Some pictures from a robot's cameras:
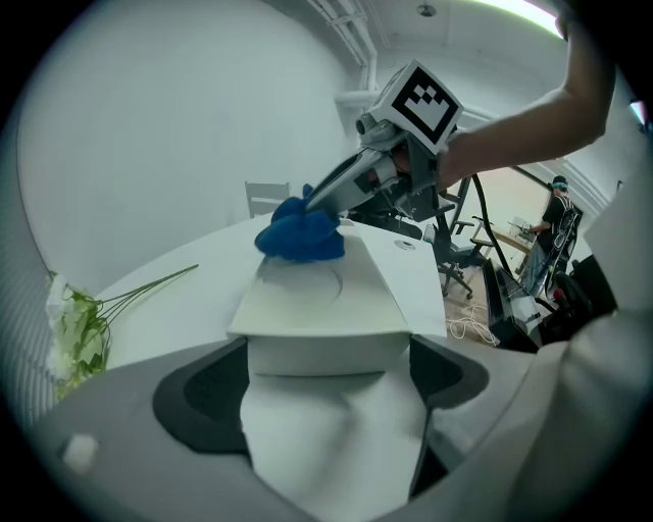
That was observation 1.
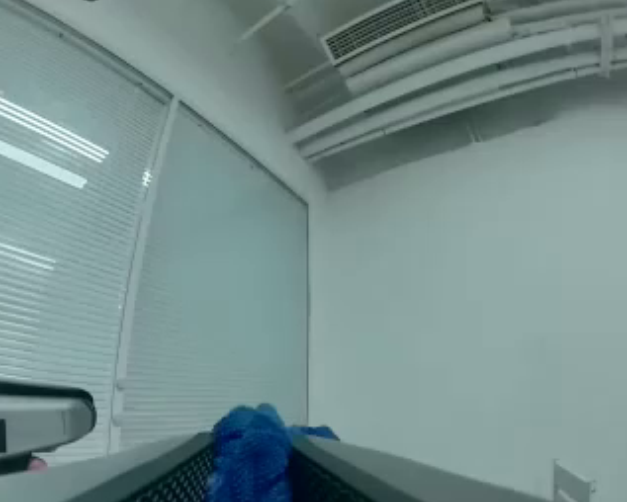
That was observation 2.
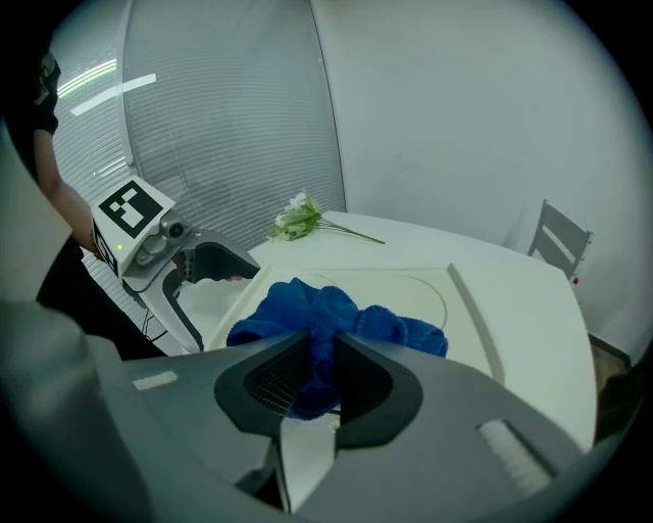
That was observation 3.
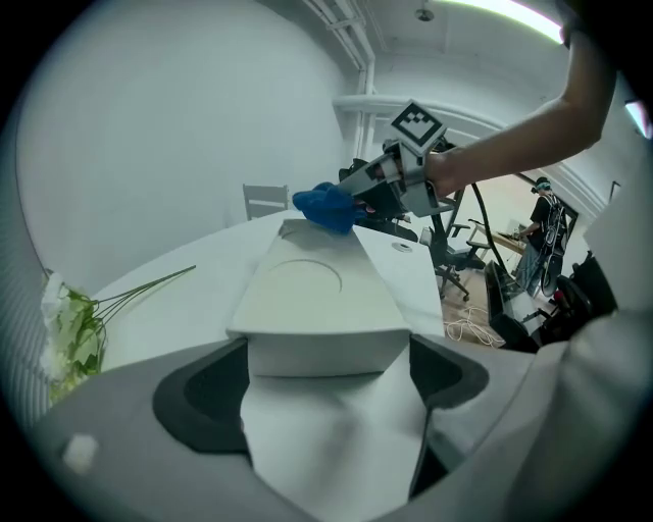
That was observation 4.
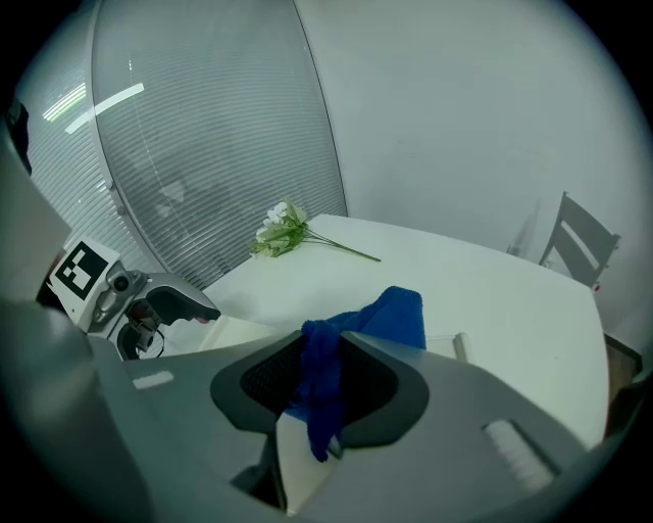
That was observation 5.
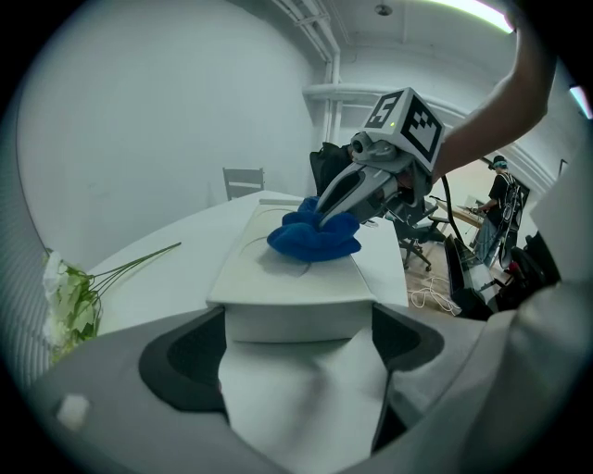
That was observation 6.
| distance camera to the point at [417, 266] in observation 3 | 27.7 cm |
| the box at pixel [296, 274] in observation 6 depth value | 12.5 cm |
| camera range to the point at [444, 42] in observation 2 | 146.9 cm |
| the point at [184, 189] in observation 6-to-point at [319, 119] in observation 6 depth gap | 119.0 cm |
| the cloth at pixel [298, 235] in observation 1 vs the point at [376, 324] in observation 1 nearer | the point at [376, 324] in observation 1 |
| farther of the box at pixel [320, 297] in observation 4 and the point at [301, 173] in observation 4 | the point at [301, 173] in observation 4 |
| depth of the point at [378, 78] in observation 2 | 168.1 cm |
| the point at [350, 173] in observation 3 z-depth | 96.4 cm |
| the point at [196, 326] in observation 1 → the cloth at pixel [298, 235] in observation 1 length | 18.7 cm |
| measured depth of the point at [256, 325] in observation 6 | 11.0 cm |
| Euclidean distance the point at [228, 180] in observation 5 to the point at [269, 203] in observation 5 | 20.6 cm |
